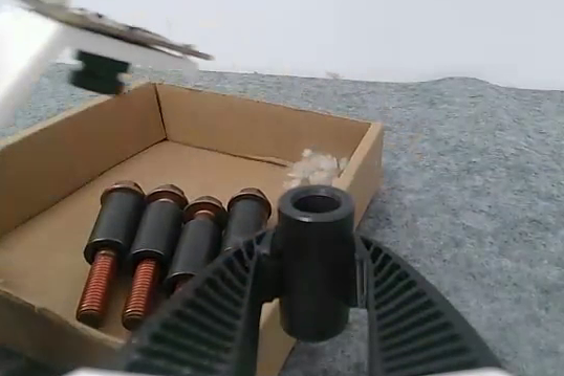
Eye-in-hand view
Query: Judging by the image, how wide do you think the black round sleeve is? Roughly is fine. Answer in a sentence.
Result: The true width of the black round sleeve is 19 mm.
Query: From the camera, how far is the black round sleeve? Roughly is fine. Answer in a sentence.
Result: Relative to the camera, the black round sleeve sits at a depth of 110 mm.
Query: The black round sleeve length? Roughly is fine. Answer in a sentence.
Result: The real-world length of the black round sleeve comes to approximately 38 mm.
